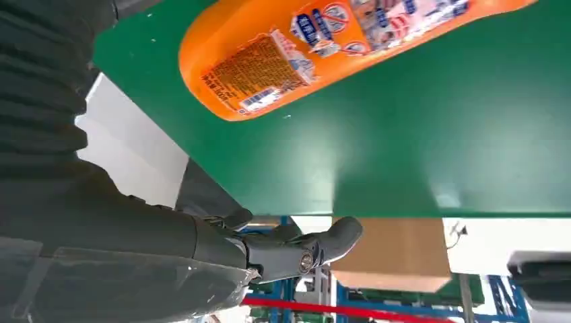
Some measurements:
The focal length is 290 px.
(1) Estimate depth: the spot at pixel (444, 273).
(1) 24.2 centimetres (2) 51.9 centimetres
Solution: (2) 51.9 centimetres
